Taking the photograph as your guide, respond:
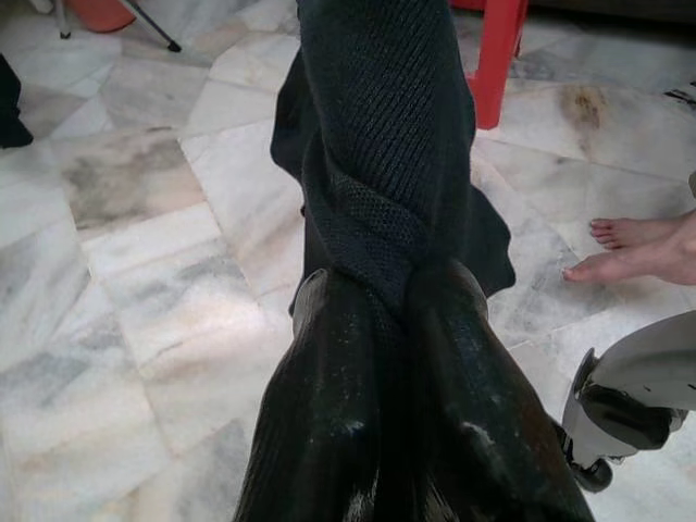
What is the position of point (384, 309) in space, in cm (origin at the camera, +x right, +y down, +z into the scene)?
(0.6, 0.8, 7.5)

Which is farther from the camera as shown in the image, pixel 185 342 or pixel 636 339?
pixel 185 342

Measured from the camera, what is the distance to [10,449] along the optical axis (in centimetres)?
81.4

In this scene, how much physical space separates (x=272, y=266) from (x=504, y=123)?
0.688m

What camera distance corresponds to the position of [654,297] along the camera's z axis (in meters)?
0.878

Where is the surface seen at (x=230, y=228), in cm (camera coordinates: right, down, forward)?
(-27.5, -7.0, 99.4)

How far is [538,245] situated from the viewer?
0.952 m

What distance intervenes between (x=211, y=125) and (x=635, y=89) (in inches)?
43.72

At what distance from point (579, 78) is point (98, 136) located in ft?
4.221

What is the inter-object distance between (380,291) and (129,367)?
92.8 cm

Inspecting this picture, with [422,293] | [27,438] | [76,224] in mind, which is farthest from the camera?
[76,224]

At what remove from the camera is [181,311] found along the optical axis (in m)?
0.911

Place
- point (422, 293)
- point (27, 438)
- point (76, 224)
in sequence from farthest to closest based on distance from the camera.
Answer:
point (76, 224)
point (27, 438)
point (422, 293)

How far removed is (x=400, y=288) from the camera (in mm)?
77

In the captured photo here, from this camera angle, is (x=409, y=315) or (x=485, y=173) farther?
(x=485, y=173)

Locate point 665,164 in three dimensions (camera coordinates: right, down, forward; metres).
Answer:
(0.740, -0.224, 1.035)

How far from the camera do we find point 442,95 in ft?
0.278

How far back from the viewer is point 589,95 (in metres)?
1.145

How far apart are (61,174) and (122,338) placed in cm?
50.6

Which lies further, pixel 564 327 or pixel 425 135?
pixel 564 327

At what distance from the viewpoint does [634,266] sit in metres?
0.766

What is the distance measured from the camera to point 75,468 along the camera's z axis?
2.591 feet

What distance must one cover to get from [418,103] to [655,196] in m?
1.144
